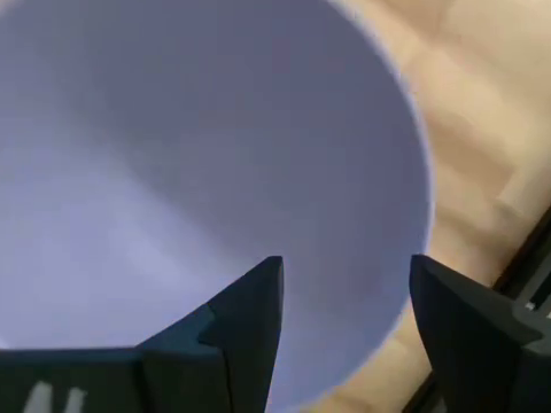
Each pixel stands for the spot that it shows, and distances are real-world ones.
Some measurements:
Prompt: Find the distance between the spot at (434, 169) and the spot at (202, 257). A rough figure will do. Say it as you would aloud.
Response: twelve centimetres

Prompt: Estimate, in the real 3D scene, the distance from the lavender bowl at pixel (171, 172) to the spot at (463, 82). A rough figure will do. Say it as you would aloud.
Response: fifteen centimetres

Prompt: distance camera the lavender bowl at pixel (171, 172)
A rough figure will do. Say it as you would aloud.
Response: nineteen centimetres

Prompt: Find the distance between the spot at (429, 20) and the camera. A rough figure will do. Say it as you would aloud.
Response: seventeen centimetres

